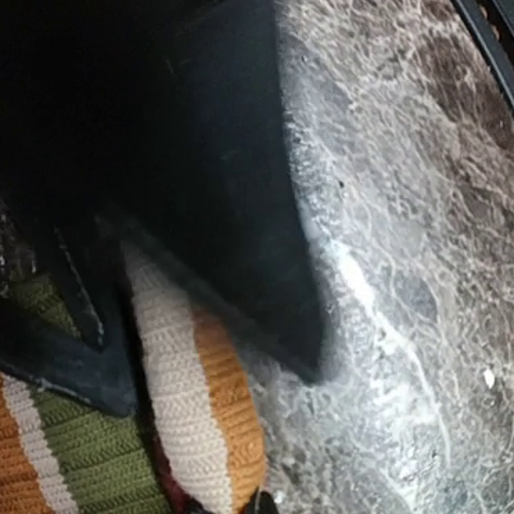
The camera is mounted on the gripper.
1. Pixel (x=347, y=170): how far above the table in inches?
0.0 inches.
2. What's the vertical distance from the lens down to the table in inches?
4.3 inches.
